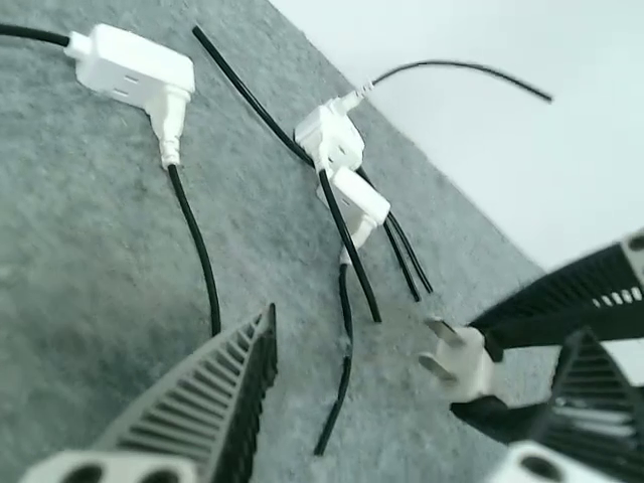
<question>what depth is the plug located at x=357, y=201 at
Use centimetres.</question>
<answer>31.5 centimetres.</answer>
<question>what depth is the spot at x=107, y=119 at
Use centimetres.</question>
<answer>21.7 centimetres.</answer>
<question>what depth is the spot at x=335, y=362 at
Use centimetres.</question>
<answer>26.8 centimetres.</answer>
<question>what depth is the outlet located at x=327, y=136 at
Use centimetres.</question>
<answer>31.8 centimetres.</answer>
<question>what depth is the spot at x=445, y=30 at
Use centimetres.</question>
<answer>41.6 centimetres.</answer>
